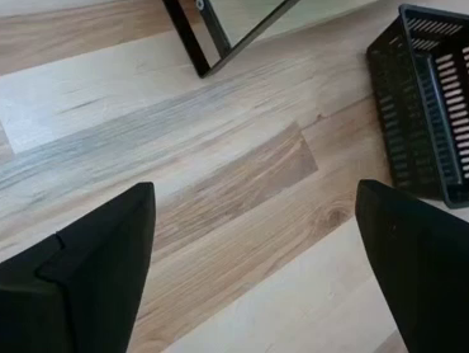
Should a person facing the camera turn left to look at the black basket at column 455, row 154? Format: JSON -> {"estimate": "yes"}
Which way should the camera pan to push the black basket at column 455, row 154 out of the frame as quickly as possible: right or left? Format: JSON -> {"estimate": "left"}
